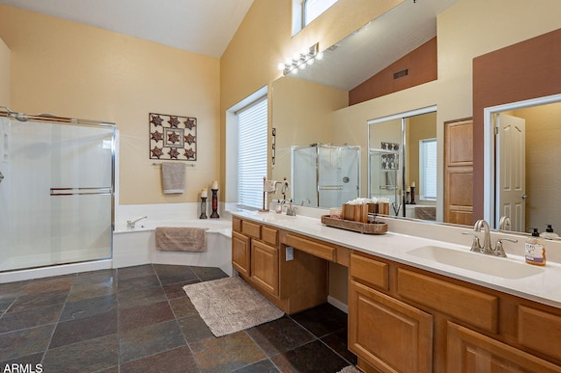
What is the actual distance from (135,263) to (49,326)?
1446 millimetres

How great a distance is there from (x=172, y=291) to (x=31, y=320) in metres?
1.03

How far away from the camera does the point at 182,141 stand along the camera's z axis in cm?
431

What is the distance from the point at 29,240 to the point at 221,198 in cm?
248

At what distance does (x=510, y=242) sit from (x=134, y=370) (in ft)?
6.98

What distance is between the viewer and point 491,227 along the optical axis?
54.5 inches

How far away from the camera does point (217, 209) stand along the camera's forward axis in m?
4.54

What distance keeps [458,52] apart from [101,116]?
4160 mm

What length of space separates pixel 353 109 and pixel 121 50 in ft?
11.7

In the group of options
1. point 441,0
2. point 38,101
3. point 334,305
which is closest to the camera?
point 441,0

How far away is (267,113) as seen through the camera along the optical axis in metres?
3.22

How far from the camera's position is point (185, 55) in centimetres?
430

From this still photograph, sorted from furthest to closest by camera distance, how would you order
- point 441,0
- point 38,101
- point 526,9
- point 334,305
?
point 38,101, point 334,305, point 441,0, point 526,9

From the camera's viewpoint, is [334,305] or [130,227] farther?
[130,227]

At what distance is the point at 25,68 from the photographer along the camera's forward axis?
3.35 metres

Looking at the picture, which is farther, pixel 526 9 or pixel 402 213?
pixel 402 213

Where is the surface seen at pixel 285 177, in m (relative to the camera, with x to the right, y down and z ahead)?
(0.05, -0.10, 3.01)

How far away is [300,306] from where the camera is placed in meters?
2.31

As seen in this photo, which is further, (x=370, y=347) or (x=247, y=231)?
(x=247, y=231)

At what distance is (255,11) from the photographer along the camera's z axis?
3575 mm

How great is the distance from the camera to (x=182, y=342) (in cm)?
186

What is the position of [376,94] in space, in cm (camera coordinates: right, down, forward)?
(72, -69, 202)

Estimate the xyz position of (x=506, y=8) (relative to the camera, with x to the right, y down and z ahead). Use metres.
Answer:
(1.13, -0.89, 1.33)
